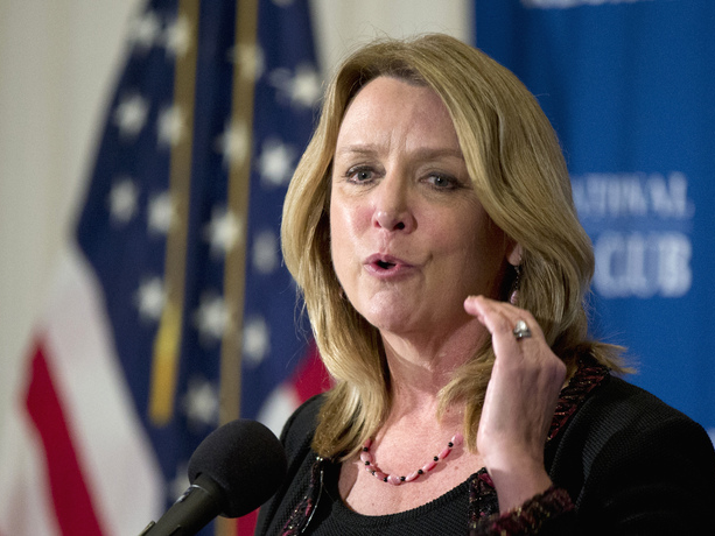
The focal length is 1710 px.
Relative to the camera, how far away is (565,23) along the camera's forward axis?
5.92 m

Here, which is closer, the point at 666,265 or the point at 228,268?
the point at 666,265

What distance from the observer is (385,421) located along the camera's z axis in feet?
11.6

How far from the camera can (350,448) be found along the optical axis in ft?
11.5

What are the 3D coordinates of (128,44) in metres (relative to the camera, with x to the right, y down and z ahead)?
(-1.00, -0.98, 7.45)

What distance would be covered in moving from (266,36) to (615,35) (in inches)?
70.9

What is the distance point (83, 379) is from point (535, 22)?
260 centimetres

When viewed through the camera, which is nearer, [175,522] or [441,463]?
[175,522]

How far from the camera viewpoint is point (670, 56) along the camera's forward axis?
18.5 ft

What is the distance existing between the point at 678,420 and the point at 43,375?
5.15 meters

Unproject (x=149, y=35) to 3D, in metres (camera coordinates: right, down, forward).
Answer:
(-0.89, -1.00, 7.34)

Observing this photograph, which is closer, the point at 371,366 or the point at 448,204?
the point at 448,204

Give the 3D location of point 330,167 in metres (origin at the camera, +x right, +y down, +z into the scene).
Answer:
(-0.06, -0.22, 3.68)

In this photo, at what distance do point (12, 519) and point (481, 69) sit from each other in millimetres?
4756

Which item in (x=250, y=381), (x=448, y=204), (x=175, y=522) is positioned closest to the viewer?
(x=175, y=522)

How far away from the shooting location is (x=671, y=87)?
221 inches

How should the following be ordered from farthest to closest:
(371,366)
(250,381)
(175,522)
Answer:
(250,381)
(371,366)
(175,522)

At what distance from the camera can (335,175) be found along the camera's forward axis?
11.3 feet

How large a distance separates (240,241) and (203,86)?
678 mm

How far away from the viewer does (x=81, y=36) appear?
7680 mm

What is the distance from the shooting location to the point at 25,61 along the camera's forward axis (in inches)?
307

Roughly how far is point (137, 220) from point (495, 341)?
5085mm

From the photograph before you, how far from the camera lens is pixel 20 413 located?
733cm
